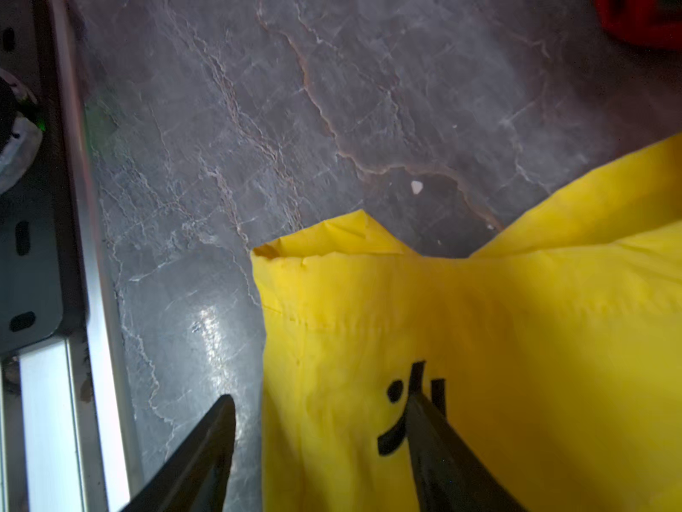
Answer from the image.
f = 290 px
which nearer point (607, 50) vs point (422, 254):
Point (422, 254)
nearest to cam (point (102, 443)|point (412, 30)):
Point (102, 443)
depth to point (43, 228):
11.6 cm
